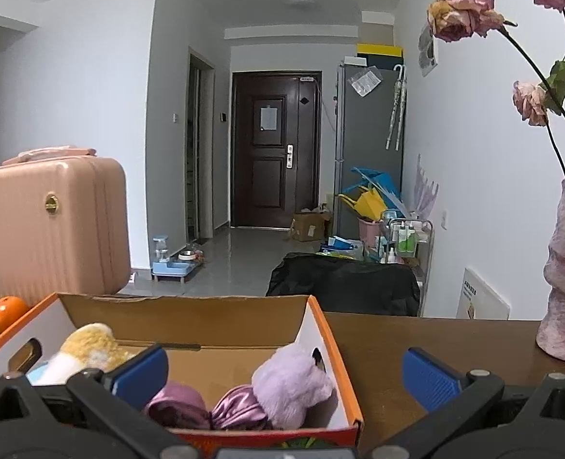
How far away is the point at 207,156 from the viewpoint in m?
3.933

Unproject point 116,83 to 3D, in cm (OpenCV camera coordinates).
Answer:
(-132.3, -120.0, 252.0)

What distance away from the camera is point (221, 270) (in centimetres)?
322.6

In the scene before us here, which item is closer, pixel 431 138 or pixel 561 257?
pixel 561 257

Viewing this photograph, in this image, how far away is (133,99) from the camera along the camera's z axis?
253.4cm

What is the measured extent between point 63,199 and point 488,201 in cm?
129.2

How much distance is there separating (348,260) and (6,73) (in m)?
3.790

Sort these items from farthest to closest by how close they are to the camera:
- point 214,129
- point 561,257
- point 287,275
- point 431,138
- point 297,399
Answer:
1. point 214,129
2. point 431,138
3. point 287,275
4. point 561,257
5. point 297,399

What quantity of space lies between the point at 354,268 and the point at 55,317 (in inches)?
37.35

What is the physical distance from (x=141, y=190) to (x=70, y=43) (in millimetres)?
1588

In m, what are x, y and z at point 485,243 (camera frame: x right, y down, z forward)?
(0.746, 0.037, 1.174)

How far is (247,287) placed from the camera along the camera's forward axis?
2851mm

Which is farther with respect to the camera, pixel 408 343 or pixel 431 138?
pixel 431 138

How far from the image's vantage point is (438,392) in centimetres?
9.8

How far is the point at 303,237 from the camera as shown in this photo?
425.2 centimetres

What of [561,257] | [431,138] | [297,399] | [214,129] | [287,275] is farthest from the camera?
[214,129]

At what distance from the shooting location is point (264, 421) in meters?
0.240

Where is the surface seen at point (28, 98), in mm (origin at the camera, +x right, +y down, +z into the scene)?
(-2395, -1313, 2629)

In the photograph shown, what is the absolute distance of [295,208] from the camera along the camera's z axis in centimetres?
483.4

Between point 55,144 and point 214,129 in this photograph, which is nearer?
point 55,144

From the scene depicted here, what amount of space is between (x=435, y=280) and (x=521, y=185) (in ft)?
3.101

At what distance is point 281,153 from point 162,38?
238.9 centimetres

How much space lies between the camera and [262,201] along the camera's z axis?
15.953 feet
